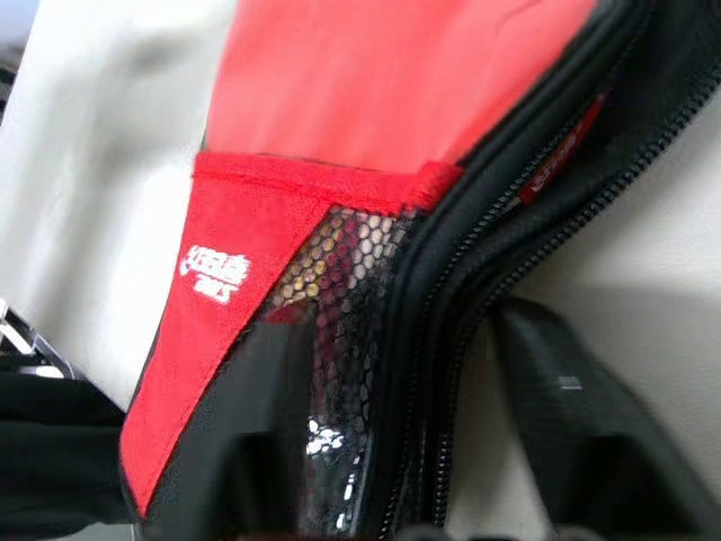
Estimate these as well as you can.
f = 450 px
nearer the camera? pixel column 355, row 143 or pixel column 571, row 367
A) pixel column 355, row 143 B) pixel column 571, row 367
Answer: B) pixel column 571, row 367
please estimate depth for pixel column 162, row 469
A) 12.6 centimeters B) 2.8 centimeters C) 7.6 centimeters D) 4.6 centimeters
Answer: A) 12.6 centimeters
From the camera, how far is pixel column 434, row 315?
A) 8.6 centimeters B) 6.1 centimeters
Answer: A) 8.6 centimeters
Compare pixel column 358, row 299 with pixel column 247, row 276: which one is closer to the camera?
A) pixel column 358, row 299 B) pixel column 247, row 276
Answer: A) pixel column 358, row 299
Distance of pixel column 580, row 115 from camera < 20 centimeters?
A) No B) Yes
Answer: B) Yes
